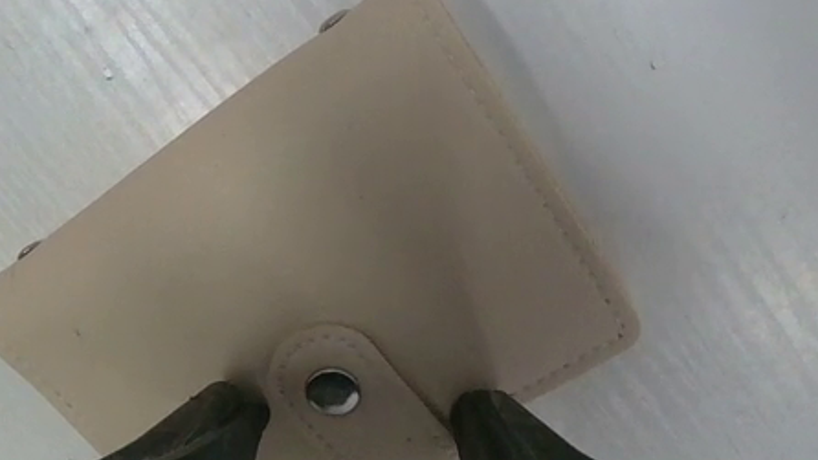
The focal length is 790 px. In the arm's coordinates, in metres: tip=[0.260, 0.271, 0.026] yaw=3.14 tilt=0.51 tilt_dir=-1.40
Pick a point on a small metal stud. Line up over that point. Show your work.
Small metal stud: at (332, 394)
Spot straight below the gripper: (354, 405)
Offset right in the picture ~ -0.004 m
Offset up in the picture ~ 0.003 m
Picture right, in the arm's axes = (cos(yaw), sin(yaw)) = (cos(3.14), sin(3.14)) = (-1.000, 0.002)
Picture up, in the arm's axes = (-sin(yaw), cos(yaw)) = (-0.002, -1.000)
Move = offset right * picture right + offset up * picture up = -0.004 * (-1.000, 0.002) + 0.003 * (-0.002, -1.000) = (0.004, -0.003) m
Target = tip + move = (0.260, 0.271) + (0.004, -0.003) = (0.264, 0.268) m
Length of the move = sqrt(0.004**2 + (-0.003)**2) = 0.005 m
Lined up to begin with (within 0.02 m)? 0.005 < 0.02, so yes
